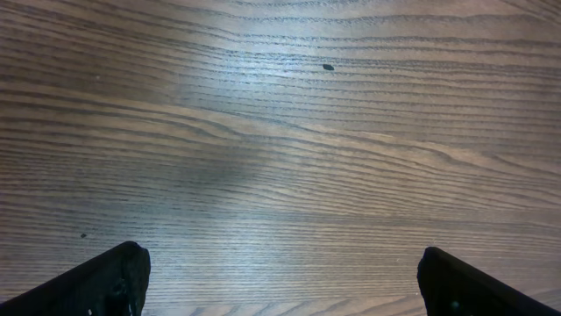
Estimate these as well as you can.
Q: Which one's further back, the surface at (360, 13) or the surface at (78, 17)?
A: surface at (360, 13)
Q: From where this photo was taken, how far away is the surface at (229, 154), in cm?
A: 20.4
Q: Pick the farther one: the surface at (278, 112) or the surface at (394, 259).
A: surface at (394, 259)
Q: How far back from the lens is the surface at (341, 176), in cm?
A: 23.5
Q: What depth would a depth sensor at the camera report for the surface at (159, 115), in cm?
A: 18.4
